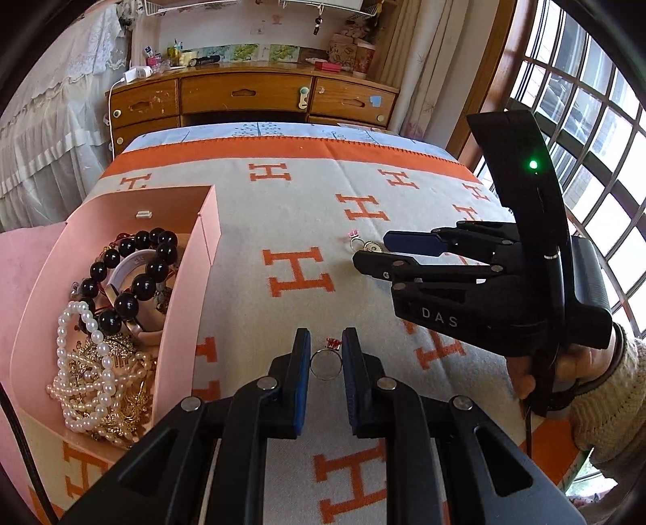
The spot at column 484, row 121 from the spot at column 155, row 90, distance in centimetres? 102.6
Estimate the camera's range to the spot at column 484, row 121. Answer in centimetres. 6.6
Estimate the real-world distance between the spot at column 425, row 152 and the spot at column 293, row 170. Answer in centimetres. 31.5
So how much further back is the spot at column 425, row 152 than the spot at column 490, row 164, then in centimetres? 35.8
